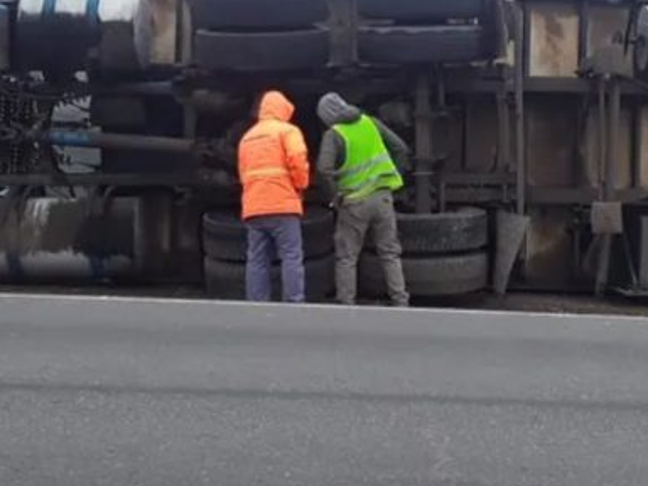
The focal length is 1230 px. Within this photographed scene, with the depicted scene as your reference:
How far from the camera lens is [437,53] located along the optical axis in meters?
8.94

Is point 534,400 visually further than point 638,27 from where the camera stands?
No

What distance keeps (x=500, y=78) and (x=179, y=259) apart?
2.95 meters

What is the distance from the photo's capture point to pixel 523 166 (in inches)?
378

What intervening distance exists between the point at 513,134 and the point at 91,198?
336 cm

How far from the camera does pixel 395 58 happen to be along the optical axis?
897 centimetres

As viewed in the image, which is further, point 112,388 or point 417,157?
point 417,157

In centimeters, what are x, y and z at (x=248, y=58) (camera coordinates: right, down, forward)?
(-54, -135, 905)

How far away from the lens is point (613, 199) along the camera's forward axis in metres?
9.47

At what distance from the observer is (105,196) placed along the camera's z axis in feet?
32.8

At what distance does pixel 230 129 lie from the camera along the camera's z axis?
32.0 feet

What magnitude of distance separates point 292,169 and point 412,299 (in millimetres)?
1515

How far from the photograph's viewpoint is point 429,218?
911 cm

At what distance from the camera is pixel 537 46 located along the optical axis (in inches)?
379

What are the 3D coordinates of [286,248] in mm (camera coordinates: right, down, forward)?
(-256, 37, 8667)

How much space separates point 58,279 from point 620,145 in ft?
15.0

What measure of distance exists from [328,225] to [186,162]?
4.51ft

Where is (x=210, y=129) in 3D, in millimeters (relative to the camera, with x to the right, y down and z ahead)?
(-890, -904, 9861)

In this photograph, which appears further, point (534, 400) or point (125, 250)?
point (125, 250)

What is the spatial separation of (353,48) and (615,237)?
8.59 ft

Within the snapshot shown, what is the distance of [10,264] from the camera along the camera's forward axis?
32.4 feet
